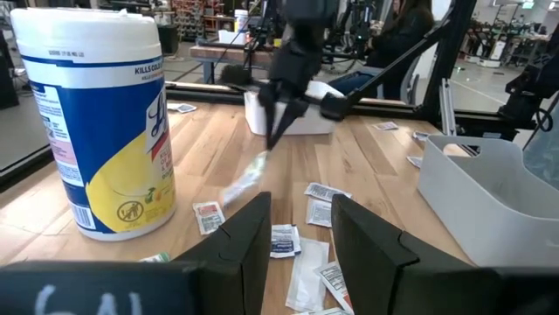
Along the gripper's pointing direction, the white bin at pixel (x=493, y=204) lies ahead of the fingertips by 5.7 in.
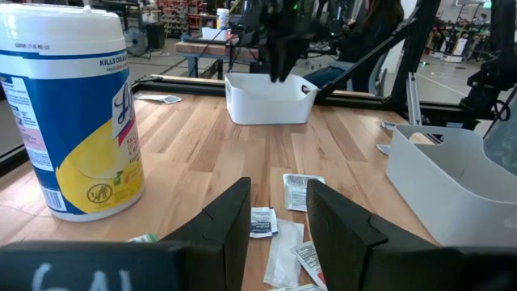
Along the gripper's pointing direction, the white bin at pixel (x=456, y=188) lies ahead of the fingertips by 5.7 in.
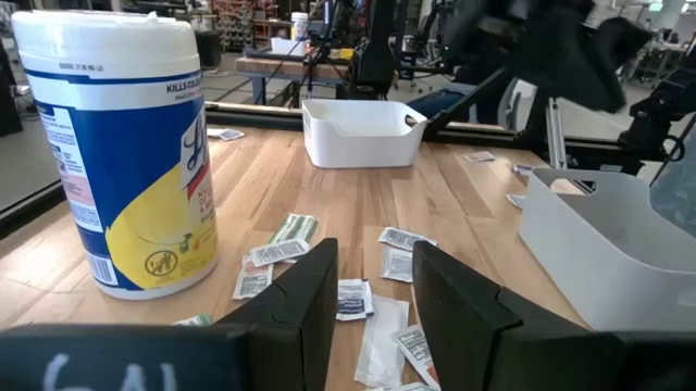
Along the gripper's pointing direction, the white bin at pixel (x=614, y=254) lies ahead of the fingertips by 5.6 in.
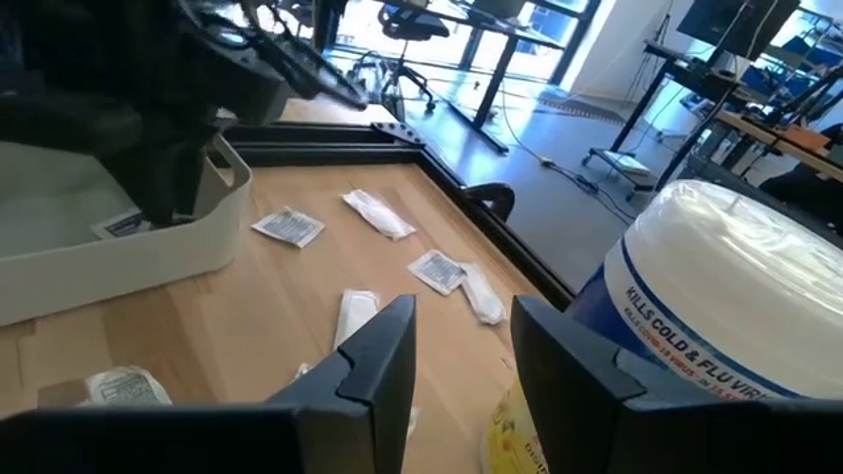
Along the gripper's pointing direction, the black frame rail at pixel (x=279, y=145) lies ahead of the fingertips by 15.9 in.
